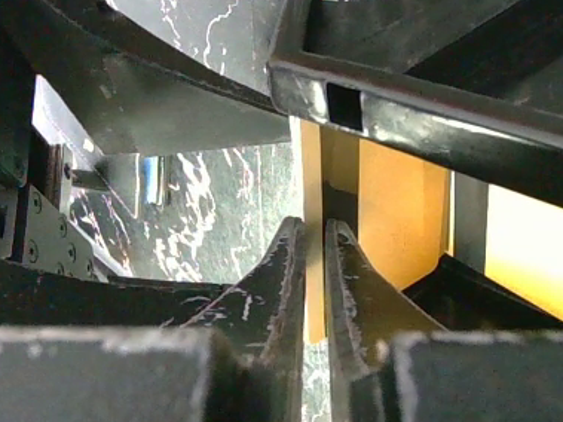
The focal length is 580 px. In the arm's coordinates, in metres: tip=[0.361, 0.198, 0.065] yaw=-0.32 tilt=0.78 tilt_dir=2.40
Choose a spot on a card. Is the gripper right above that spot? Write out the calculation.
Card: at (401, 225)
Where the gripper would land: (438, 143)
Gap right in the image ≈ 0.010 m, ignoring height (the point only appears left of the landing spot because of the viewpoint)
Gap up in the image ≈ -0.006 m
Image right, in the arm's axes = (cos(yaw), sin(yaw)) = (cos(-0.32), sin(-0.32)) = (0.949, -0.315)
Image up, in the arm's axes = (-sin(yaw), cos(yaw)) = (0.315, 0.949)
Move = gap right × image right + gap up × image up = 0.010 × (0.949, -0.315) + (-0.006) × (0.315, 0.949) = (0.008, -0.009) m
Target = tip + move = (0.361, 0.198) + (0.008, -0.009) = (0.369, 0.189) m
Distance to move = √(0.008² + (-0.009)²) = 0.012 m
Lined up (within 0.02 m)? 0.012 < 0.02, so yes
